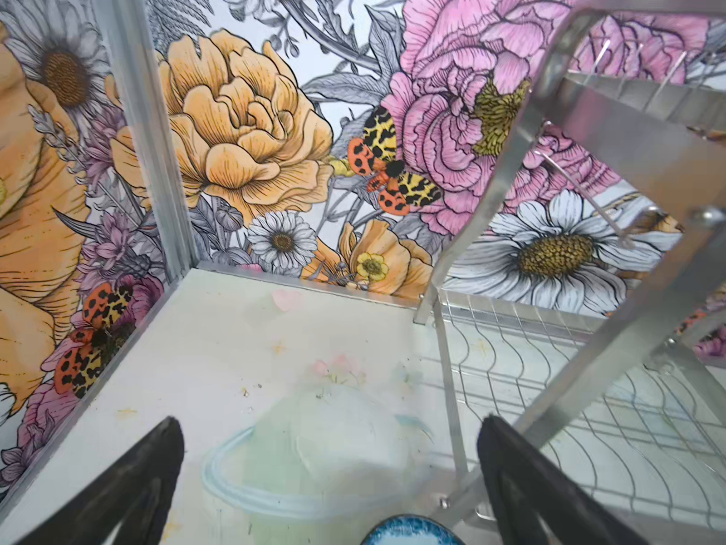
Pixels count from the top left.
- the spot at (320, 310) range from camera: 52 cm.
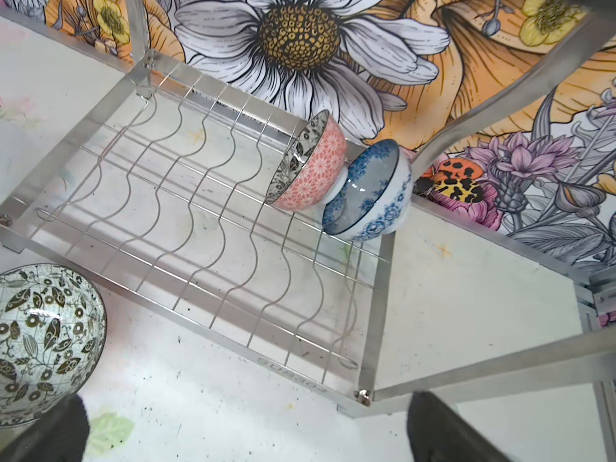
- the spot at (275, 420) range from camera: 32 cm.
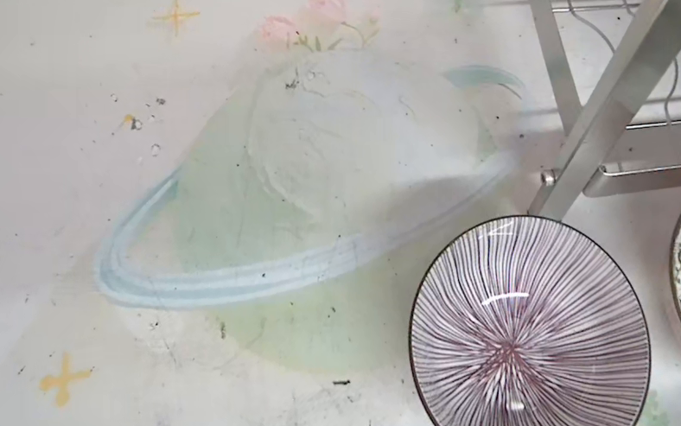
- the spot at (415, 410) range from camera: 32 cm.
